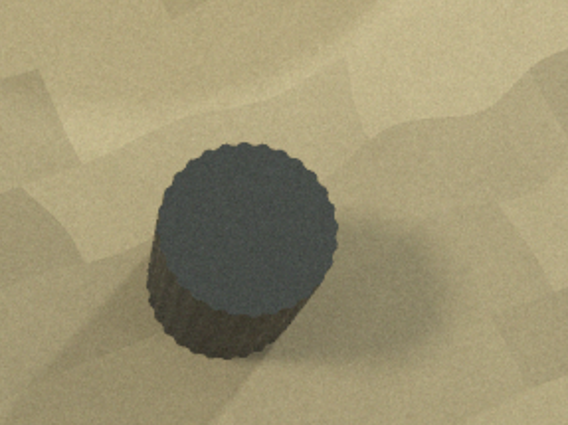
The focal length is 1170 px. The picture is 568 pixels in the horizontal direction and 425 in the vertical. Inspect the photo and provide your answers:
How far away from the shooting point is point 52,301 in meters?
0.155

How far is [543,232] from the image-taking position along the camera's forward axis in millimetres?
170

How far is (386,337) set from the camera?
0.161 m

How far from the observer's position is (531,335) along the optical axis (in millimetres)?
164

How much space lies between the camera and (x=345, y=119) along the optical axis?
0.170 metres

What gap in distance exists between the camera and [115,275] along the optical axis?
0.518 feet

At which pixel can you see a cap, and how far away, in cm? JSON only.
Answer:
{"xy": [238, 250], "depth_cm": 13.3}

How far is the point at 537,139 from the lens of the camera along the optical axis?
0.174 metres
